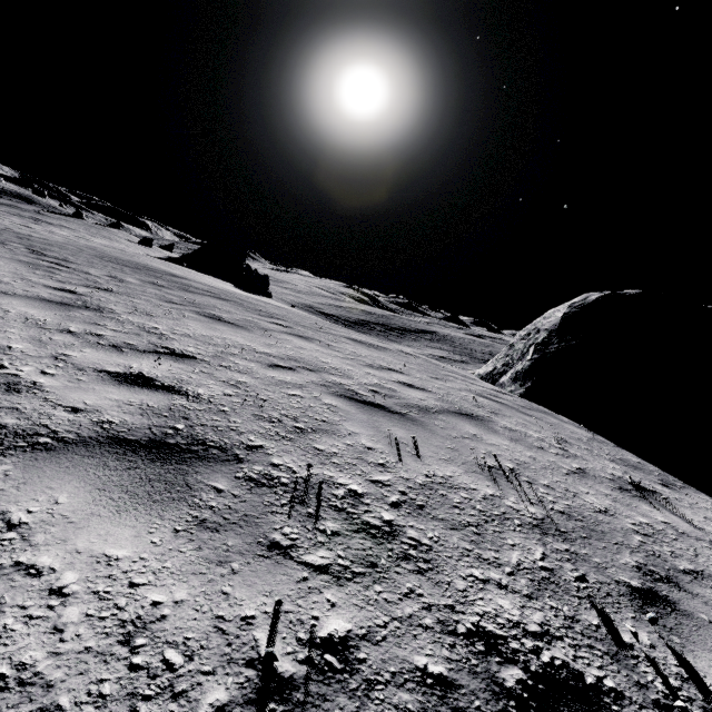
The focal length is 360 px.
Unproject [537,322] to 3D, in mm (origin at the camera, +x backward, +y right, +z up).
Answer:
(-12859, 6570, 1226)

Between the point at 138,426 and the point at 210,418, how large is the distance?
0.51 m

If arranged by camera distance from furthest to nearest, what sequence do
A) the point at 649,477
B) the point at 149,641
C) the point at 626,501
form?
1. the point at 649,477
2. the point at 626,501
3. the point at 149,641

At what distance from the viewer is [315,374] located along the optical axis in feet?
16.4

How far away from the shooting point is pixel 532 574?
2059 mm

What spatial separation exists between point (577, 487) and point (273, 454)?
3169mm

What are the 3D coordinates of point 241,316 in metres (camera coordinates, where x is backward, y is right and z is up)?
(-8.38, -2.68, 0.93)

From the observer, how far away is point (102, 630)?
110cm

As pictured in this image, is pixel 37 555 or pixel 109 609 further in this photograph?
pixel 37 555

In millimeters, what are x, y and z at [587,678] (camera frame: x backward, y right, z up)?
(-1476, 961, -1335)

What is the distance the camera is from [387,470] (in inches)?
109

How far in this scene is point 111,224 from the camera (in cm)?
5512

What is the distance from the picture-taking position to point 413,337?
221 feet

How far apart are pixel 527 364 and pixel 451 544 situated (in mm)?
10175

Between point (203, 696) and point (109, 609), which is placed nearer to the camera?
point (203, 696)

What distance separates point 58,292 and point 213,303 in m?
3.86

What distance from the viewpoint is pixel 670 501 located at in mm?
4219

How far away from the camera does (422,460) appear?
316 cm

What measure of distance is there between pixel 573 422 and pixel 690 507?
420 centimetres

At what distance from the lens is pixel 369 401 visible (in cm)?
444

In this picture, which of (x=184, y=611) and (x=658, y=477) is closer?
(x=184, y=611)

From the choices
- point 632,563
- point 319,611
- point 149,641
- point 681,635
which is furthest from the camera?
point 632,563

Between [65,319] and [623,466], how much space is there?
7993 millimetres
